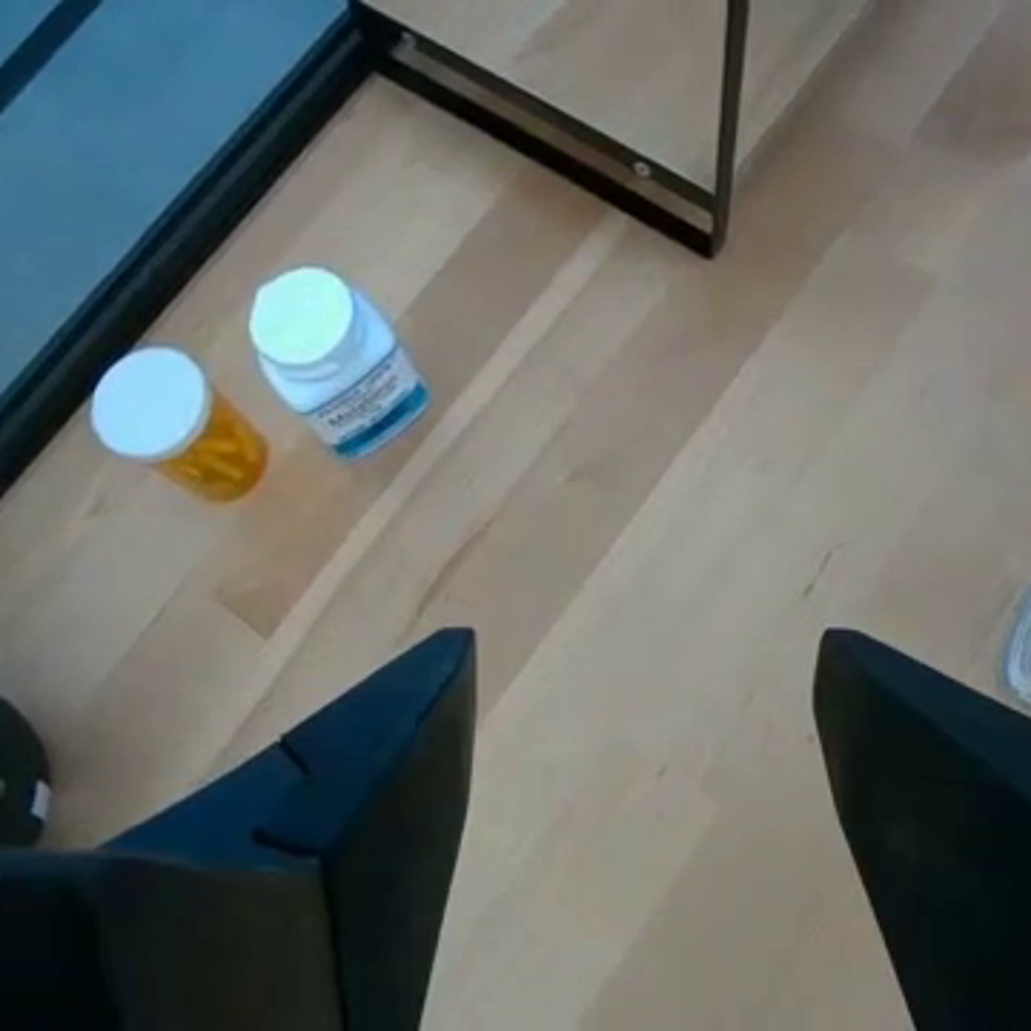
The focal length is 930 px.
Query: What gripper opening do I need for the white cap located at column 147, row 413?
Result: 4.6 centimeters wide.
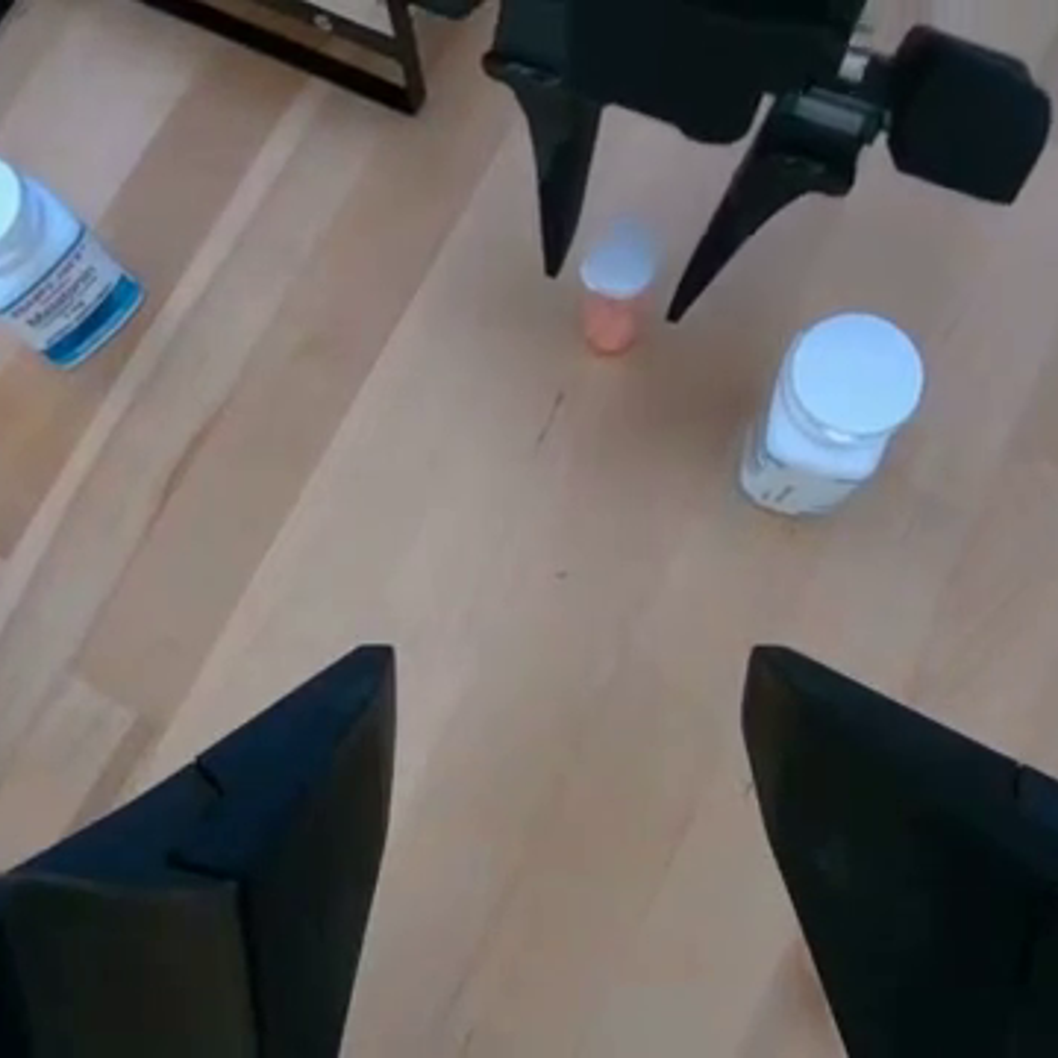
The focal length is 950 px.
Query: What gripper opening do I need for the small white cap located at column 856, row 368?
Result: 3.8 centimeters wide.
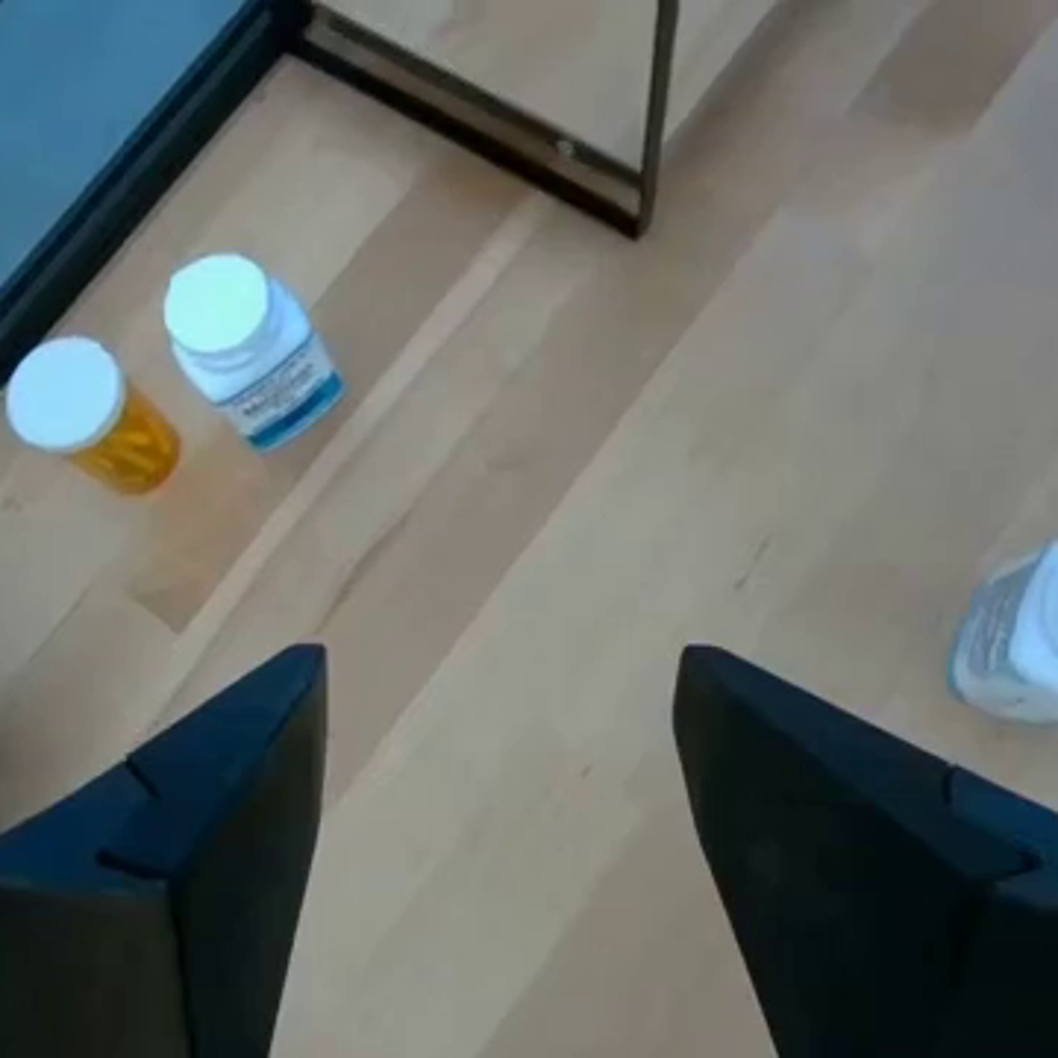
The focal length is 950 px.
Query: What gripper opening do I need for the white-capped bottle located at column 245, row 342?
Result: 4.8 centimeters wide.
